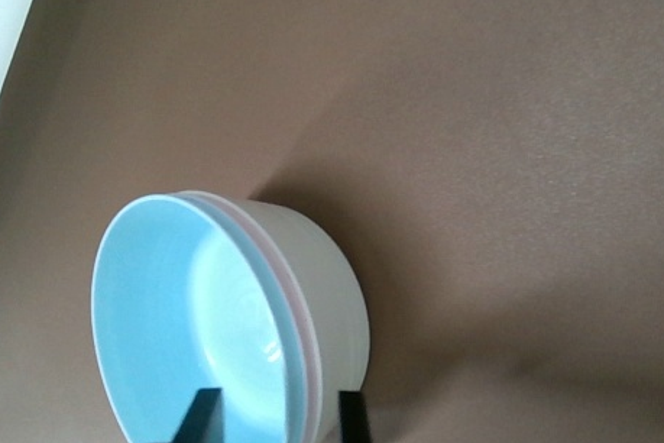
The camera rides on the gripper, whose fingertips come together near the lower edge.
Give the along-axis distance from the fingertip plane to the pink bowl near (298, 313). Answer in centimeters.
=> 2.2
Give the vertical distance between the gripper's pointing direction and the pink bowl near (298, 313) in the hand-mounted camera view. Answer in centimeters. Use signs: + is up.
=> 2.7
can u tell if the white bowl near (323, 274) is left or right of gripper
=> right
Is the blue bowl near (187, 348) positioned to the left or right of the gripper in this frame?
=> left
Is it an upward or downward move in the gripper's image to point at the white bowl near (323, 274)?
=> up
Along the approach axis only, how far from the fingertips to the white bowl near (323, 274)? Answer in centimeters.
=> 4.4
